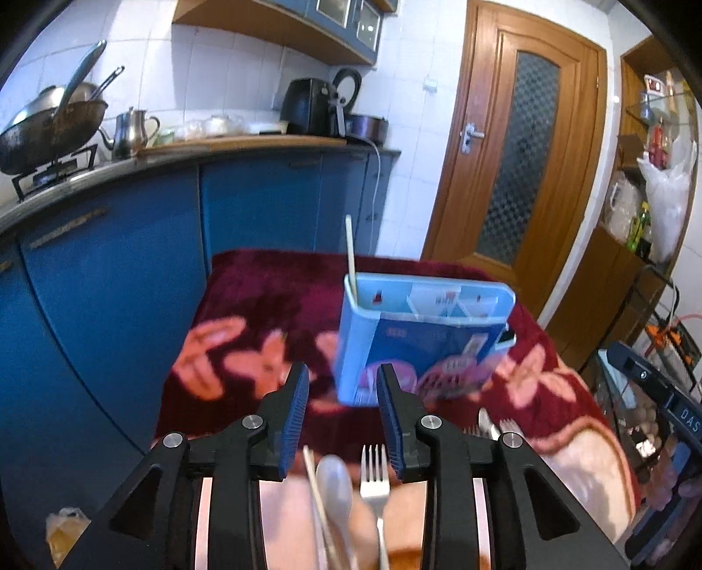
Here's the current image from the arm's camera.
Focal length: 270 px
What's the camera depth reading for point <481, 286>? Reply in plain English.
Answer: Somewhere near 271 mm.
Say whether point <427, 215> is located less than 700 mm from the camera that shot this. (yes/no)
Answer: No.
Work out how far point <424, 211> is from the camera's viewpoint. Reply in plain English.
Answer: Roughly 1475 mm from the viewpoint.
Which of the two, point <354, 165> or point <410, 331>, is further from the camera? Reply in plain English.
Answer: Farther: point <354, 165>
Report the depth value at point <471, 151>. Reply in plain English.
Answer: The camera is 1164 mm from point <471, 151>.
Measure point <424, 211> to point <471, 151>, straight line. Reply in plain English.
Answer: Approximately 459 mm.
